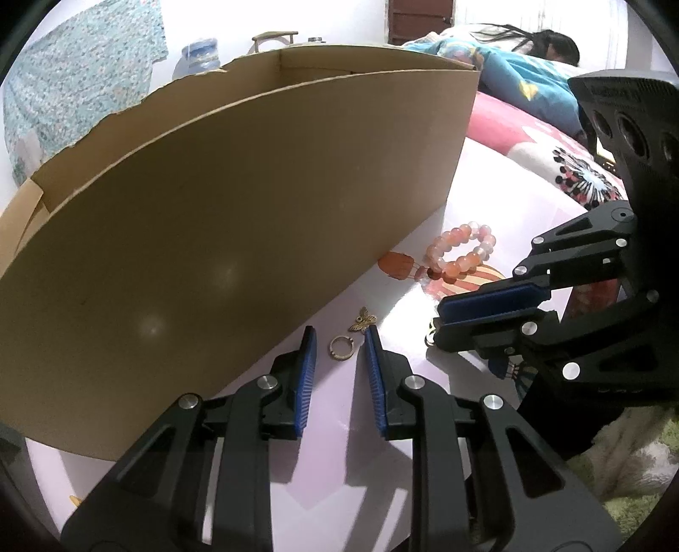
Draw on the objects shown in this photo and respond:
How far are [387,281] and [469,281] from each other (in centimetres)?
5.3

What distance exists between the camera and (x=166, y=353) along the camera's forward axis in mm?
67

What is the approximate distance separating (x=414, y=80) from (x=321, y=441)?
0.15m

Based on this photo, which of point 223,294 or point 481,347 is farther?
point 481,347

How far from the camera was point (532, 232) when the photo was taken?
6.76 inches

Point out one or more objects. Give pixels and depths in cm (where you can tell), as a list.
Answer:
- brown cardboard box (221, 237): 6.1 cm
- small gold ring (340, 347)
- desk (424, 297): 14.2 cm
- patterned cloth (80, 80)
- pink patterned bedspread (522, 140): 23.0 cm
- dark wooden door (419, 16)

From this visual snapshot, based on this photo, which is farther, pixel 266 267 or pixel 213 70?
pixel 213 70

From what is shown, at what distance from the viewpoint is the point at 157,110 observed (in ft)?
0.52

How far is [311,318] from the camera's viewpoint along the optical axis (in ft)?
0.44

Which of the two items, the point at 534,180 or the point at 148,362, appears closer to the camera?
the point at 148,362

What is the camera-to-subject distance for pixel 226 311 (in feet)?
0.26

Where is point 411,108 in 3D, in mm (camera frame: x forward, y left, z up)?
(83, -27, 62)

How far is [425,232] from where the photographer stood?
0.17 m

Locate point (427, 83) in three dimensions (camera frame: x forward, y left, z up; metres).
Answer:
(0.079, -0.034, 0.074)

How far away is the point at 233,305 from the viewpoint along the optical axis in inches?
3.19

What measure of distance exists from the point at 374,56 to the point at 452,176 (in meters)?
0.11

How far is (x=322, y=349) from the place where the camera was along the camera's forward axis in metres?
0.12

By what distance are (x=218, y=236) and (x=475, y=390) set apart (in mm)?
130
